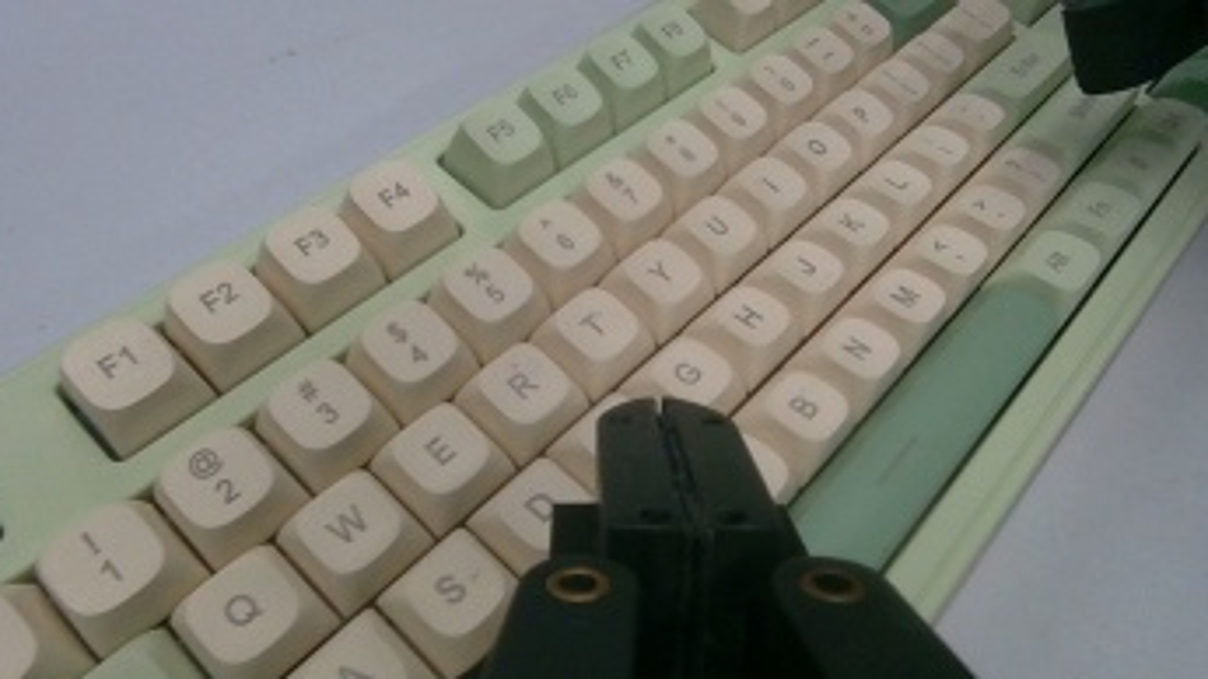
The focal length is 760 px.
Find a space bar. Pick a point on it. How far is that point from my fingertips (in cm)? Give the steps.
Where the fingertips would meet: pixel (643, 471), depth ~ 11.4 cm
Space bar: pixel (870, 498), depth ~ 13.0 cm
Forward = object depth - fingertip depth = 13.0 - 11.4 = 1.6 cm
Right of the fingertips ~ 4.0 cm
Down from the fingertips ~ 0.6 cm
Straight-line distance = sqrt(forward**2 + right**2 + down**2) = sqrt(1.6**2 + 4.0**2 + 0.6**2) = 4.3 cm
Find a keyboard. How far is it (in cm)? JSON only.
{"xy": [803, 218], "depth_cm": 16.8}
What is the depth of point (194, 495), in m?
0.115
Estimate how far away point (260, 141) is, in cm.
20.9
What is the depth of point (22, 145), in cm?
20.3
